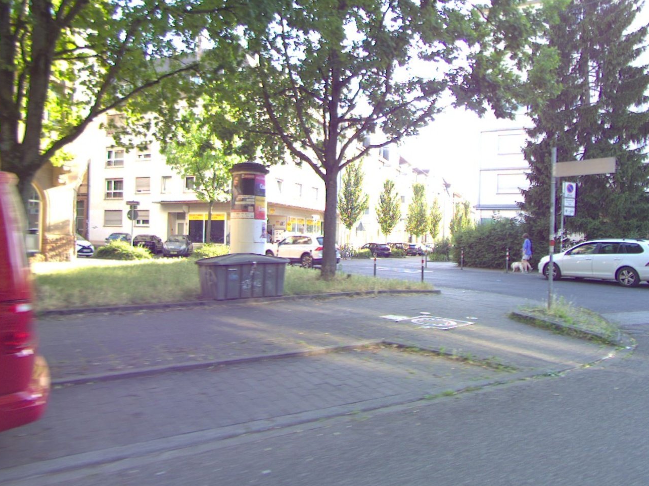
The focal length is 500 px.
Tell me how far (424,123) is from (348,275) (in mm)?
5559

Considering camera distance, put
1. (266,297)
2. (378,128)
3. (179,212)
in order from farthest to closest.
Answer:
1. (179,212)
2. (378,128)
3. (266,297)

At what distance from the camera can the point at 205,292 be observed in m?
9.64

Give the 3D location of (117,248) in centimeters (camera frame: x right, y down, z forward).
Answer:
(-1127, 27, 2634)

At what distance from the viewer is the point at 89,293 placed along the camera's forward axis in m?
9.20

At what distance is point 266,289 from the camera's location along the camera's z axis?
33.0ft

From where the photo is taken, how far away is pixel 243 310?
8.85 metres

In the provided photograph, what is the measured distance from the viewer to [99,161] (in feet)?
143

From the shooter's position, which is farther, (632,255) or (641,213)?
(641,213)

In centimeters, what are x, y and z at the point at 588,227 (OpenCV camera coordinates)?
(1147, -67, 2241)

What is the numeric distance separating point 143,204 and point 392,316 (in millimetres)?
37223

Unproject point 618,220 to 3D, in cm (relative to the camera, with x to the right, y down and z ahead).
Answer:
(1243, -93, 2186)

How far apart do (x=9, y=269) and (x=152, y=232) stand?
40135mm

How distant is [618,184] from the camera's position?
22692 mm

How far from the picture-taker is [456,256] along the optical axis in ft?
92.0

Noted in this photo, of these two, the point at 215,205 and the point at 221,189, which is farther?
the point at 215,205

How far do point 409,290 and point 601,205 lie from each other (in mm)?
14859

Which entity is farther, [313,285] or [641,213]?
[641,213]

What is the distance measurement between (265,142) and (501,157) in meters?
26.9

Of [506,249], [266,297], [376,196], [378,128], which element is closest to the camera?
[266,297]

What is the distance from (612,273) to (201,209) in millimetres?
29905

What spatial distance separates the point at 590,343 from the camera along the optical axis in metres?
7.70

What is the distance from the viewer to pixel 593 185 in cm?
2293
